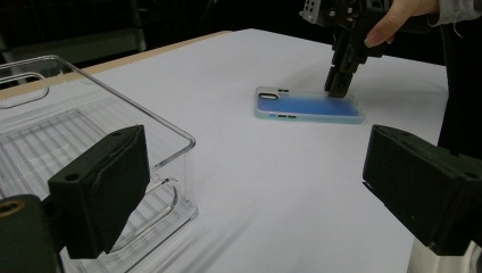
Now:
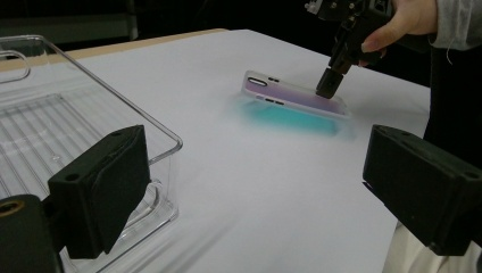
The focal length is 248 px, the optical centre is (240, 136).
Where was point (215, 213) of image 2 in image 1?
[234, 209]
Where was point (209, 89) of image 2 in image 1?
[218, 90]
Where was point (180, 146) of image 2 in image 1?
[193, 144]
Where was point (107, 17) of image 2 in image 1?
[115, 33]
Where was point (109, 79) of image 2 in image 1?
[122, 90]
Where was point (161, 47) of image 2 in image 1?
[169, 55]
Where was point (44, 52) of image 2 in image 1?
[61, 72]
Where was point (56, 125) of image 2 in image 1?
[76, 138]
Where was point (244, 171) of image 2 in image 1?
[259, 166]
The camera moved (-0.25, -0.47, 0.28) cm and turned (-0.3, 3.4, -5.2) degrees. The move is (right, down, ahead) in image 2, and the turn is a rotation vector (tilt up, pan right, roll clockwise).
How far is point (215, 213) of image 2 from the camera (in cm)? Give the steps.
In image 1: (234, 209)
Lens distortion: small
Without the rotation = (234, 209) rotated by (0.3, -3.4, 5.2) degrees = (213, 206)
Parallax in y = 206 - 213 = -7 px, too small to triangulate
Depth ≈ 21.0 cm
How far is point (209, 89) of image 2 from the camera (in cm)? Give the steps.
In image 1: (218, 90)
Lens distortion: small
Without the rotation = (218, 90) rotated by (0.3, -3.4, 5.2) degrees = (207, 86)
Parallax in y = 86 - 89 = -3 px, too small to triangulate
Depth ≈ 39.0 cm
